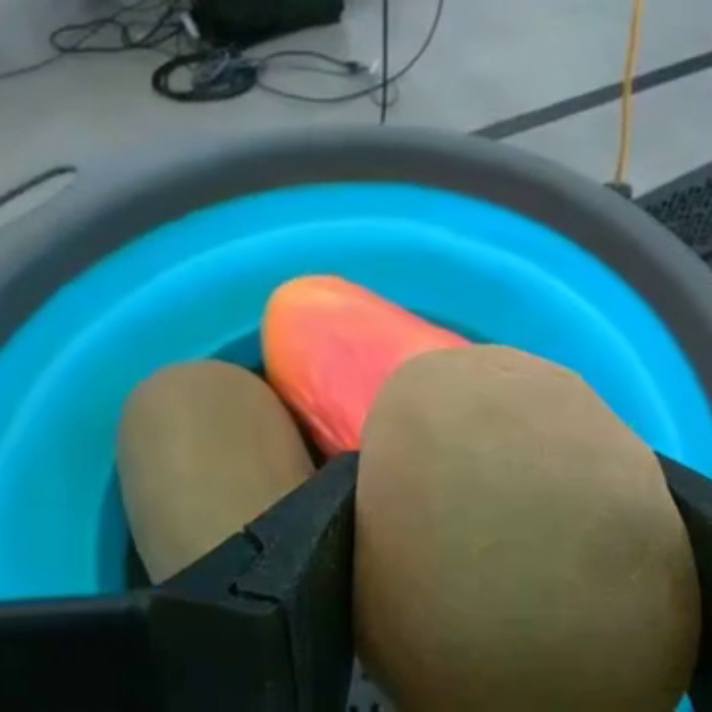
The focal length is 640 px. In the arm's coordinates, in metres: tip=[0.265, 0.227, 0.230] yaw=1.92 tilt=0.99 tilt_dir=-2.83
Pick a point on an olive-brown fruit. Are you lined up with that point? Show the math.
Olive-brown fruit: at (529, 584)
Going straight down, the gripper lands at: (503, 473)
Offset right in the image ≈ -0.002 m
Offset up in the image ≈ -0.027 m
Image right, in the arm's axes = (cos(yaw), sin(yaw)) = (cos(1.92), sin(1.92)) = (-0.342, 0.940)
Image up, in the arm's axes = (-sin(yaw), cos(yaw)) = (-0.940, -0.342)
Move = offset right × image right + offset up × image up = -0.002 × (-0.342, 0.940) + (-0.027) × (-0.940, -0.342) = (0.026, 0.007) m
New position = tip + move = (0.265, 0.227) + (0.026, 0.007) = (0.291, 0.234) m
Distance to move = √(0.026² + 0.007²) = 0.027 m
Lined up (within 0.02 m)? 0.027 ≥ 0.02, so no
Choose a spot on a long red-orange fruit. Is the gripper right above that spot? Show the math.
Long red-orange fruit: at (341, 335)
Going straight down, the gripper lands at: (503, 473)
Offset right in the image ≈ -0.037 m
Offset up in the image ≈ 0.061 m
Image right, in the arm's axes = (cos(yaw), sin(yaw)) = (cos(1.92), sin(1.92)) = (-0.342, 0.940)
Image up, in the arm's axes = (-sin(yaw), cos(yaw)) = (-0.940, -0.342)
Move = offset right × image right + offset up × image up = -0.037 × (-0.342, 0.940) + 0.061 × (-0.940, -0.342) = (-0.045, -0.056) m
New position = tip + move = (0.265, 0.227) + (-0.045, -0.056) = (0.220, 0.171) m
Distance to move = √((-0.045)² + (-0.056)²) = 0.072 m
Lined up (within 0.02 m)? 0.072 ≥ 0.02, so no
